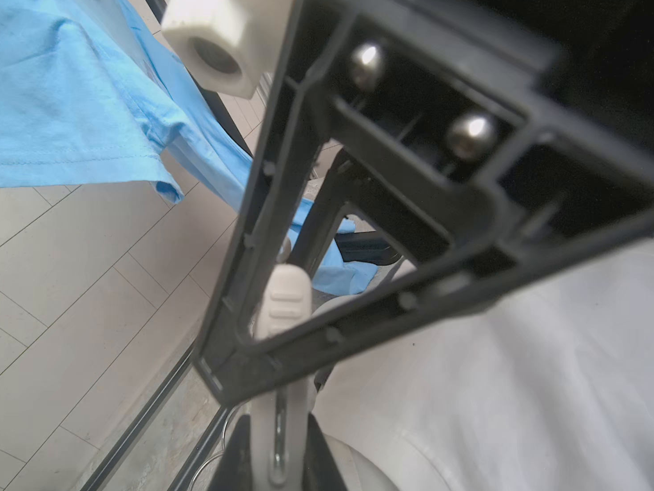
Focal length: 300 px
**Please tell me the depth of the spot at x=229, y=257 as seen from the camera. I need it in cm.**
around 7.9 centimeters

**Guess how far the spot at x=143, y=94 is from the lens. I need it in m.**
around 0.208 meters

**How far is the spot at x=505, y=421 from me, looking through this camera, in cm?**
around 15.0 centimeters

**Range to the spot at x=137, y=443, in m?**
around 0.406 meters

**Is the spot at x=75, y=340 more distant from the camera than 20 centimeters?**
yes

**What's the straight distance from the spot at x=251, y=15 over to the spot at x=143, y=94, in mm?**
around 189 millimeters

